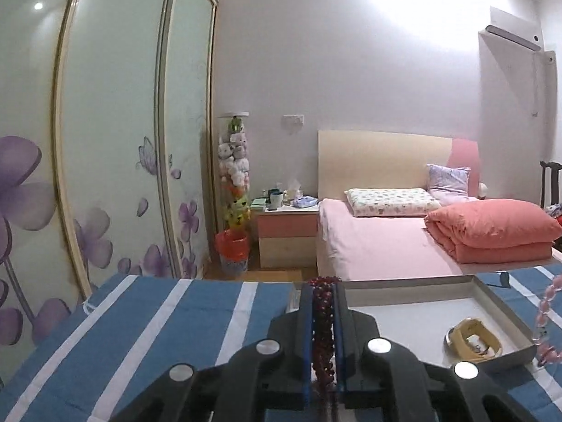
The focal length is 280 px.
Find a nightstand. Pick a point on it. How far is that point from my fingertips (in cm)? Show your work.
Where the fingertips would meet: pixel (322, 296), depth ≈ 13.1 cm
Nightstand: pixel (286, 231), depth ≈ 203.9 cm
Forward = object depth - fingertip depth = 203.9 - 13.1 = 190.8 cm
Right of the fingertips ≈ -26.6 cm
Down from the fingertips ≈ 2.4 cm
Total distance = sqrt(forward^2 + right^2 + down^2) = sqrt(190.8^2 + (-26.6)^2 + 2.4^2) = 192.7 cm
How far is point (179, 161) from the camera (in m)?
1.56
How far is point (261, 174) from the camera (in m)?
2.26
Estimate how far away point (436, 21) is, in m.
1.96
